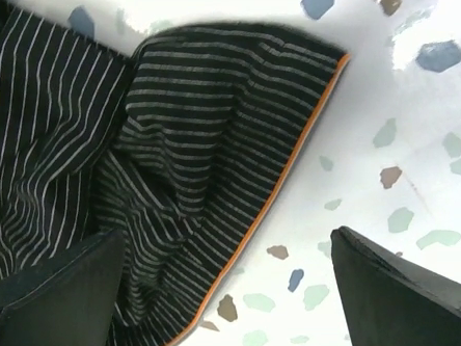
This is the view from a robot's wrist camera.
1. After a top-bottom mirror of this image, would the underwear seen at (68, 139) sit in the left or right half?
left
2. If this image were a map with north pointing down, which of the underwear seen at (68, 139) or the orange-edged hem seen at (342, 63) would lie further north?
the underwear
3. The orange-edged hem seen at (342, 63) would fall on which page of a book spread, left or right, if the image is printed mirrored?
left
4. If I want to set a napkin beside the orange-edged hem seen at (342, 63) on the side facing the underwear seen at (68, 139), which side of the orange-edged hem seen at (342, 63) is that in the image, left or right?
left
